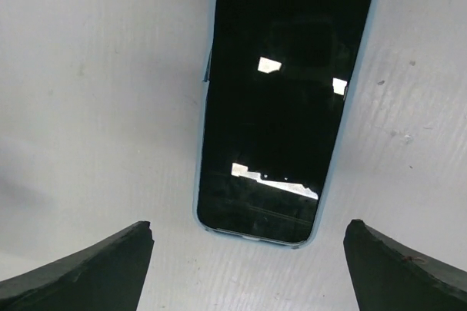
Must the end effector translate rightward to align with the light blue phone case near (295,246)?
yep

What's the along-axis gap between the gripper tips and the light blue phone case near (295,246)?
0.018 m more.

